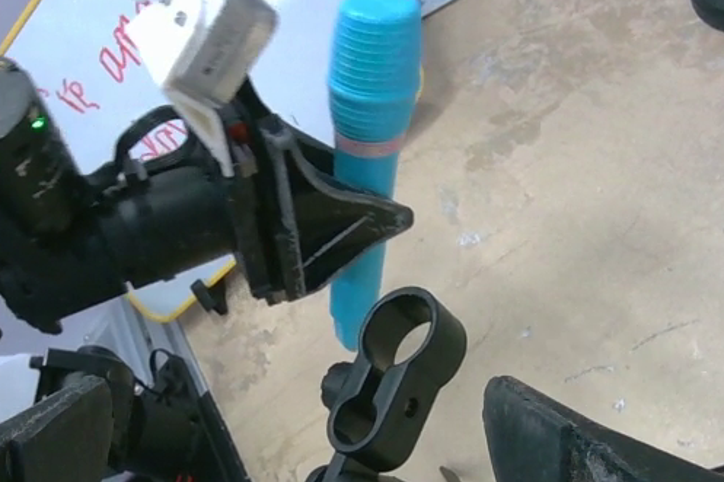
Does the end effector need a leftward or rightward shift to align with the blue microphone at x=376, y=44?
right
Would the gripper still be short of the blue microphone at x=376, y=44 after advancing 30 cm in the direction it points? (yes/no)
No.
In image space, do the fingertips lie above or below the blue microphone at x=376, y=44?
Below.
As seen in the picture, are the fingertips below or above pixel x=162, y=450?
Above.
